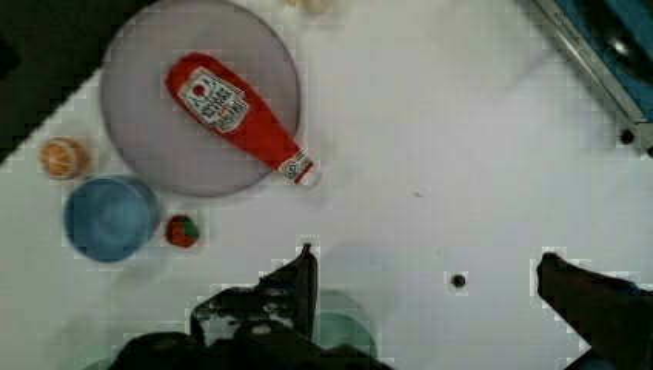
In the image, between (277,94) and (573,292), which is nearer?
(573,292)

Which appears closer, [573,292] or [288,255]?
[573,292]

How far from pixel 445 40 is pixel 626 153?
252 millimetres

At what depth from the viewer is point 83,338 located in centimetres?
56.6

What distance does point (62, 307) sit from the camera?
0.569 metres

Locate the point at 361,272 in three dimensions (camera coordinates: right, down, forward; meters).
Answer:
(0.034, 0.109, 0.564)

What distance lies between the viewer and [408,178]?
56.9 centimetres

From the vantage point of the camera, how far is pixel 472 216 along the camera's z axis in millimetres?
567

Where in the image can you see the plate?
(139,137)

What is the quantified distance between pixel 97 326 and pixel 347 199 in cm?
33.2

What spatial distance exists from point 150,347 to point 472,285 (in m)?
0.517

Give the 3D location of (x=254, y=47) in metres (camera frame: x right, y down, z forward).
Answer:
(-0.089, -0.153, 0.548)

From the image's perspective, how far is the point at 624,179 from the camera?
1.854ft

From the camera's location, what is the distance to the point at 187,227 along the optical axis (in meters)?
0.555

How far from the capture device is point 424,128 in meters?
0.571

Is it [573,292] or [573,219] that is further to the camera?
[573,219]

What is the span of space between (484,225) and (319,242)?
0.649ft

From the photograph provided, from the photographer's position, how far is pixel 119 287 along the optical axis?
56.9cm
